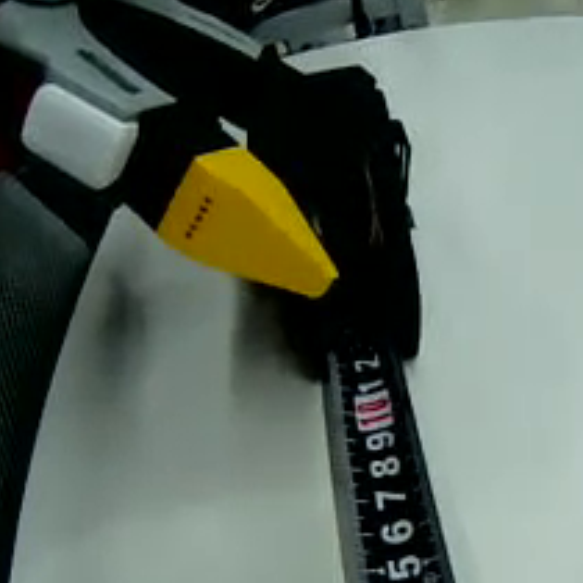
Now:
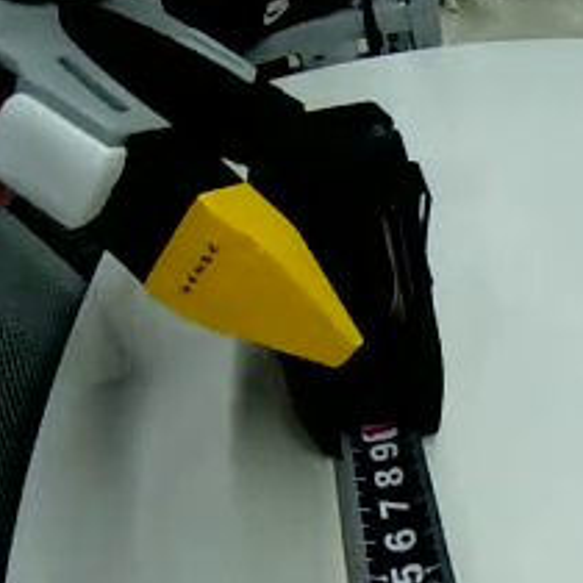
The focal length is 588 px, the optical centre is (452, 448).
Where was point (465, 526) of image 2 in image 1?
[452, 441]
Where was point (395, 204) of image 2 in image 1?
[374, 146]
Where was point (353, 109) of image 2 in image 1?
[341, 72]
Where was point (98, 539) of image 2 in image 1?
[109, 471]
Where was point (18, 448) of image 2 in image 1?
[28, 401]
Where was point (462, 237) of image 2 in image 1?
[444, 199]
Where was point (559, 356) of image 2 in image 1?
[538, 296]
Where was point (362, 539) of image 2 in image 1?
[358, 450]
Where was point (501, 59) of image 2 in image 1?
[485, 38]
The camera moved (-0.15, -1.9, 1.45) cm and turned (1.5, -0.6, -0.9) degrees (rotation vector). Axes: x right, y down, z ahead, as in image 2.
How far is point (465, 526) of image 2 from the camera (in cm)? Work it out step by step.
In image 1: (452, 441)
Lens distortion: small
Corrected for the turn = (452, 441) rotated by (-1.5, 0.6, 0.9) degrees = (458, 456)
Shift in y = 456 − 526 = -70 px
Pixels from centre = 456 − 448 = 8 px
Depth = (focal length × move down − pixels from centre × move ahead) ÷ shift = (588 × (-1.9) − 8 × 1.45) ÷ (-70) = (-1117.2 − 11.6) ÷ (-70) = -1128.8 ÷ (-70) = 16.1 cm
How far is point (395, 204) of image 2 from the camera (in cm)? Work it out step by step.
In image 1: (374, 146)
Lens distortion: too large to triangulate
Depth ≈ 13.5 cm
